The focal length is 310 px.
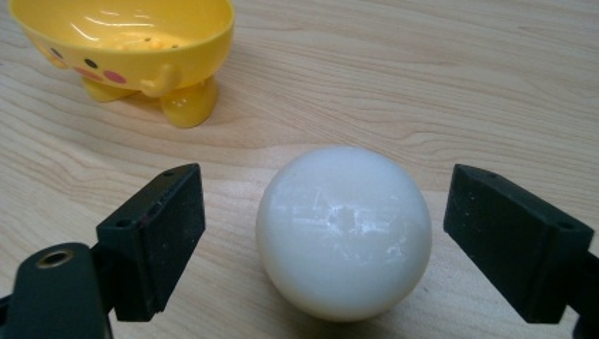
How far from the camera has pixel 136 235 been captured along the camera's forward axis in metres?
0.064

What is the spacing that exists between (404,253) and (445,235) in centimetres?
5.3

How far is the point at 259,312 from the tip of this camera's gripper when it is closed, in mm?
60

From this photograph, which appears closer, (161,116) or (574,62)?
(161,116)

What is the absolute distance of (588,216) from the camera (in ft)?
0.485

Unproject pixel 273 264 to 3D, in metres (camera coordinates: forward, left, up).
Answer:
(0.105, 0.009, -0.033)

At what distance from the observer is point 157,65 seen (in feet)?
0.454

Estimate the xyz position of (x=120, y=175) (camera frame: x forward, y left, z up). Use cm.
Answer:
(16.4, 9.6, -0.4)

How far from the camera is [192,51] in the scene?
0.137 metres

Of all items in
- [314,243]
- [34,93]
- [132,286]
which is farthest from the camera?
[34,93]

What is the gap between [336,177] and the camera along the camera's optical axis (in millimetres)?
116

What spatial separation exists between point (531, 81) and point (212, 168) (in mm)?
211

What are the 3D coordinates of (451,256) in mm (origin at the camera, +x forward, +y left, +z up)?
(138, -69, -39)

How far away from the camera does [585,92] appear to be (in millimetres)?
194

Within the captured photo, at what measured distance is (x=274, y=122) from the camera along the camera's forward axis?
183 mm

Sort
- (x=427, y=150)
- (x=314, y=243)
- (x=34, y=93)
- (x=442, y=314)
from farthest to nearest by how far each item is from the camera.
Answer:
1. (x=34, y=93)
2. (x=427, y=150)
3. (x=442, y=314)
4. (x=314, y=243)

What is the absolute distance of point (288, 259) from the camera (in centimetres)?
10.3

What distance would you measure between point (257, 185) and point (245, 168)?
1.3 centimetres

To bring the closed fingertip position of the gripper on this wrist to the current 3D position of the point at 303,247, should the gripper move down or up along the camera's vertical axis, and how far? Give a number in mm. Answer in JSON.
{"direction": "down", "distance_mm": 20}

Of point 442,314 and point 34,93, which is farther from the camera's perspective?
point 34,93

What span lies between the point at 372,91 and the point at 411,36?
70 millimetres

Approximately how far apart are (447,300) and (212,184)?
122 millimetres

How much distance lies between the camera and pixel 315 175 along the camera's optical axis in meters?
0.117

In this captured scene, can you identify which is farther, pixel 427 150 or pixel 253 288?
pixel 427 150

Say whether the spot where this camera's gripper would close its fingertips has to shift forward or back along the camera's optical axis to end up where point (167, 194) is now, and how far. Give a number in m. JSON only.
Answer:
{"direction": "back", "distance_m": 0.035}

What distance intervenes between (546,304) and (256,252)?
10.4 centimetres

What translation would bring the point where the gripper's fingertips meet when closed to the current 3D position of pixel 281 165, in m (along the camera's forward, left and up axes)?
(0.054, 0.018, 0.008)
